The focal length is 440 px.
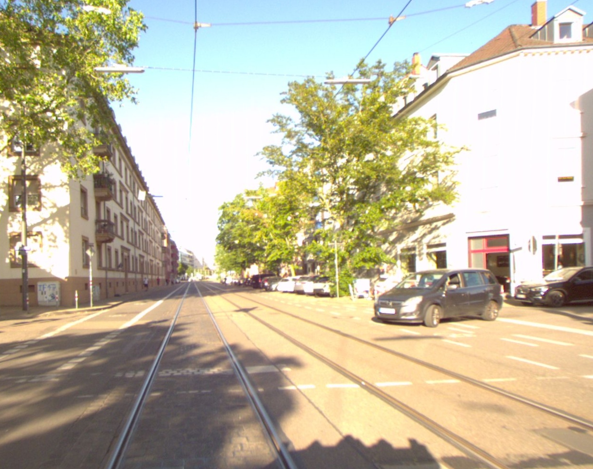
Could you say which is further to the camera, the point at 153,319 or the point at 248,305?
the point at 248,305

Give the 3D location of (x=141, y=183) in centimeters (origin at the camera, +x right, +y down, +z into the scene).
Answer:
(-2172, -703, 5804)

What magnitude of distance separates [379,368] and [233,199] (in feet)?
168

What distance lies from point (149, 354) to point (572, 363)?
807 cm

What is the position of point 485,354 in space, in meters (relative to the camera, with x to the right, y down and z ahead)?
(3.58, 2.40, 9.17)

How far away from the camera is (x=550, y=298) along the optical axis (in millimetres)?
19379

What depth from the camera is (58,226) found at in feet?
74.7

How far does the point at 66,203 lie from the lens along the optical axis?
75.5 ft

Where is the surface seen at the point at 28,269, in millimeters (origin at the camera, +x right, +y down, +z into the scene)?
(-15077, 1856, 22072)

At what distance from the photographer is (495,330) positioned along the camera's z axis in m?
13.0

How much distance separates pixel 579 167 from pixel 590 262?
4.64m

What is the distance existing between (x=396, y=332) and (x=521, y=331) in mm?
3451

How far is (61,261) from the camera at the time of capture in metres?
22.6

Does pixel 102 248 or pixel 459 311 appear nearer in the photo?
pixel 459 311

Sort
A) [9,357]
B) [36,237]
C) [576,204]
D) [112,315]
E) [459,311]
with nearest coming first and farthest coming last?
[9,357] < [459,311] < [112,315] < [36,237] < [576,204]

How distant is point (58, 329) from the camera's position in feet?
43.1

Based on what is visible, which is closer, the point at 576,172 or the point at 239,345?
the point at 239,345

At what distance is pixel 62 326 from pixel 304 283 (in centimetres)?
2159

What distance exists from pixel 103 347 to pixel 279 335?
4.82 m

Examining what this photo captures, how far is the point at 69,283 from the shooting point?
2259 centimetres

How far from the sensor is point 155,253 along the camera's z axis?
2924 inches

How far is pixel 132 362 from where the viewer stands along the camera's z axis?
8098mm

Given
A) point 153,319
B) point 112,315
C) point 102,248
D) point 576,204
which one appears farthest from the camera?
point 102,248
